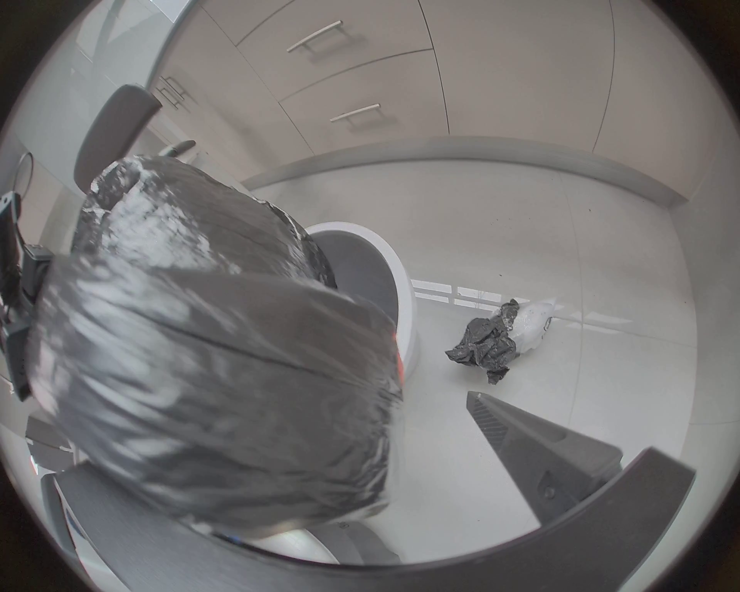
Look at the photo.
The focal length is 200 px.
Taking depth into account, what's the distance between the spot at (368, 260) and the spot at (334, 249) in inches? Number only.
2.0
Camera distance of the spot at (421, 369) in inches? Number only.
14.3
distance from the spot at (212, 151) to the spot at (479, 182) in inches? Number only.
43.1
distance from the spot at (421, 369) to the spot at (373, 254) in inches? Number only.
10.0
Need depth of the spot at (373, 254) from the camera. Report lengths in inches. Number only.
8.5
